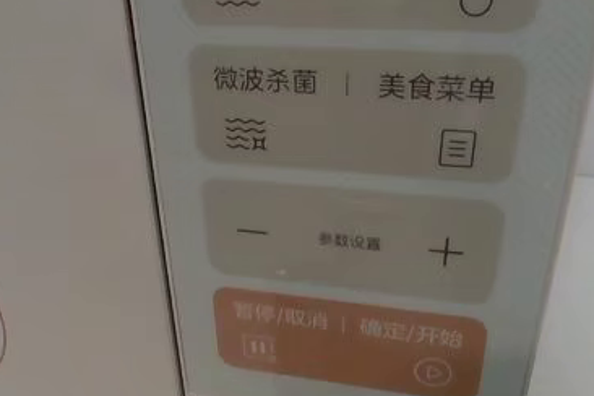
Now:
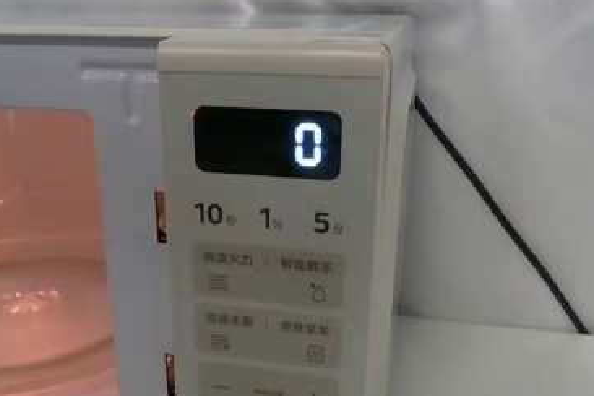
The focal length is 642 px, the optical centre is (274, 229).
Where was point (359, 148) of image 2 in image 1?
out of view
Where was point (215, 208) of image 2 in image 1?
out of view
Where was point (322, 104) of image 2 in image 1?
out of view
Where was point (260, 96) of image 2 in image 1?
out of view
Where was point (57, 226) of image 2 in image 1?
hidden
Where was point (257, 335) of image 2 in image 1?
[327, 111]
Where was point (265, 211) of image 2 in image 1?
out of view
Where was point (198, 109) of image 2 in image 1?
out of view
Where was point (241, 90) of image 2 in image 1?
out of view
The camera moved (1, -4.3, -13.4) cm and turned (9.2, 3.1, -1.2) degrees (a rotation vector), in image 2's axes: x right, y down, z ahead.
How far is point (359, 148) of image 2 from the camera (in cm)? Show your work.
In image 1: out of view, so can't triangulate
Estimated depth ≈ 21.7 cm
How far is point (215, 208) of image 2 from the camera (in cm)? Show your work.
In image 1: out of view, so can't triangulate
Estimated depth ≈ 23.6 cm
